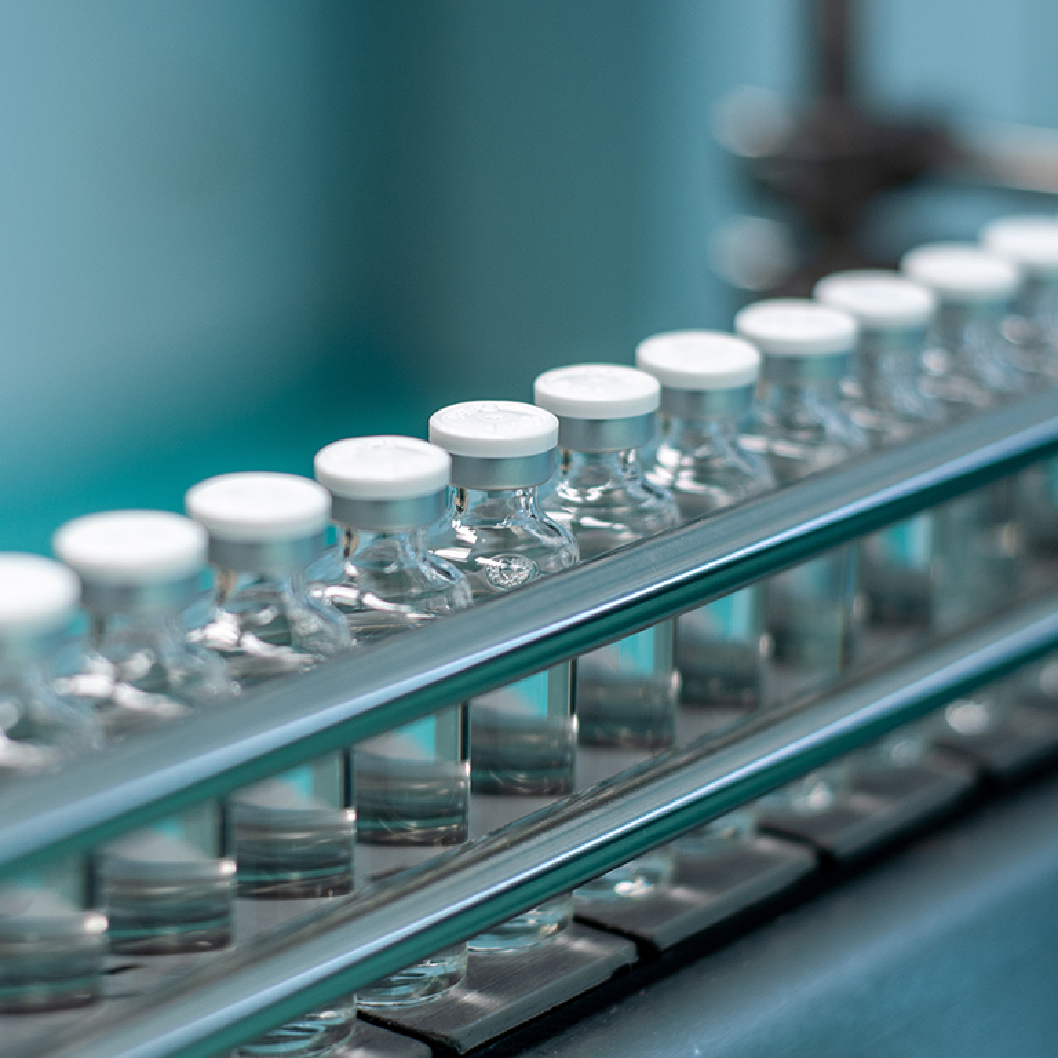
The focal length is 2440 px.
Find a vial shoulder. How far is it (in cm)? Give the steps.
Position in the image: (270, 631)
Endpoints: (188, 634), (347, 630)
Span in pixels = √((347 − 188)² + (634 − 630)²) = 159 px
Physical span ≈ 2.3 cm
Distance = focal length × physical span ÷ span in pixels = 2440 × 2.3 ÷ 159 = 35.3 cm
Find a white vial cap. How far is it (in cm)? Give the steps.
Position in the image: (132, 547)
Endpoints: (53, 546), (207, 547)
Span in pixels = √((207 − 53)² + (547 − 546)²) = 154 px
Physical span ≈ 2.0 cm
Distance = focal length × physical span ÷ span in pixels = 2440 × 2.0 ÷ 154 = 31.7 cm
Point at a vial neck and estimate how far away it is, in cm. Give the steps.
Position in the image: (259, 583)
Endpoints: (214, 584), (306, 583)
Span in pixels = √((306 − 214)² + (584 − 583)²) = 92 px
Physical span ≈ 1.3 cm
Distance = focal length × physical span ÷ span in pixels = 2440 × 1.3 ÷ 92 = 34.5 cm
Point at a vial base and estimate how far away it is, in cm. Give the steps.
Position in the image: (168, 915)
Endpoints: (106, 915), (230, 915)
Span in pixels = 230 − 106 = 124 px
Physical span ≈ 1.7 cm
Distance = focal length × physical span ÷ span in pixels = 2440 × 1.7 ÷ 124 = 33.5 cm
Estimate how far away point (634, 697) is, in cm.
39.9
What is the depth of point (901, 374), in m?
0.466
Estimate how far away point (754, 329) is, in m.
0.429
